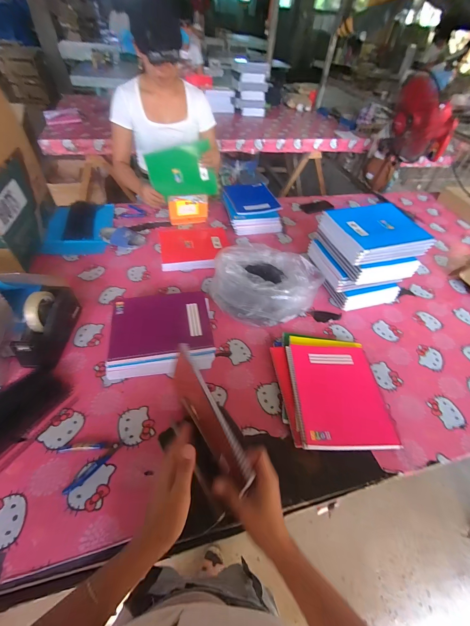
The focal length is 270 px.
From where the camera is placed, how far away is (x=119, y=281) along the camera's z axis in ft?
2.99

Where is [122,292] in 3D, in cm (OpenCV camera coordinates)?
(-37.1, -6.6, 87.5)

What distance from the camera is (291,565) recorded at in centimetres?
36.3

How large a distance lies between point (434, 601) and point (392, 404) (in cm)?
122.4

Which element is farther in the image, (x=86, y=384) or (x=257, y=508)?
(x=86, y=384)

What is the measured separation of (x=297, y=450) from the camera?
1.906 ft

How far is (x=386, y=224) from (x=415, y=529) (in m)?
1.47

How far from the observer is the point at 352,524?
124.5 centimetres

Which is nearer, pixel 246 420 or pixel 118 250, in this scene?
pixel 246 420

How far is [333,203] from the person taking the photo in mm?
1456

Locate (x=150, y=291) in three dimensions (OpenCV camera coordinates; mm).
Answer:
(-283, -72, 896)

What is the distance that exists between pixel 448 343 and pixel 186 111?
1351 millimetres

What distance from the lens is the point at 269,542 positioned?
36.6 cm

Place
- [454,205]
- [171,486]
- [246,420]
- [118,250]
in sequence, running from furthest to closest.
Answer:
[454,205], [118,250], [246,420], [171,486]

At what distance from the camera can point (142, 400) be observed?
0.64 metres

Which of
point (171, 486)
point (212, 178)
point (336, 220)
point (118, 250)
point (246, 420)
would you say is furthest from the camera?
point (212, 178)

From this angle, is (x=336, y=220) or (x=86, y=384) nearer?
(x=86, y=384)

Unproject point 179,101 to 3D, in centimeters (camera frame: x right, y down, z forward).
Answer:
(-24.7, -93.8, 118.1)

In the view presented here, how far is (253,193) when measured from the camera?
48.85 inches

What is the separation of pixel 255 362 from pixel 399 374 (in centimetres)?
39.9

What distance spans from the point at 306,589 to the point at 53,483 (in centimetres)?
48.1

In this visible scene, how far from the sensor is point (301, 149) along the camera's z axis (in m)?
2.25

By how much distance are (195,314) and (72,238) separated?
2.196 feet
